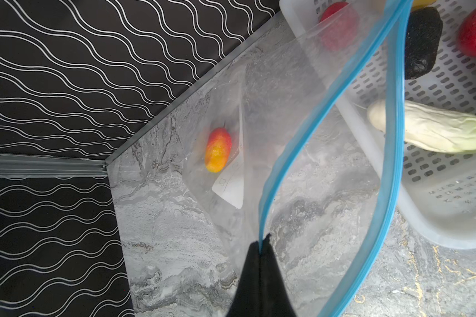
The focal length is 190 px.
1. Does the yellow-orange fruit located at [220, 141] fit in 20 mm of space side to side?
no
2. how long is the yellow-orange fruit located at [220, 141] actually, not in the image
Report lengths in mm.
87
3. Depth to the yellow-orange fruit located at [220, 141], please. Report lengths in mm.
369
4. Depth reading at the white basket located at [467, 199] in mm?
197
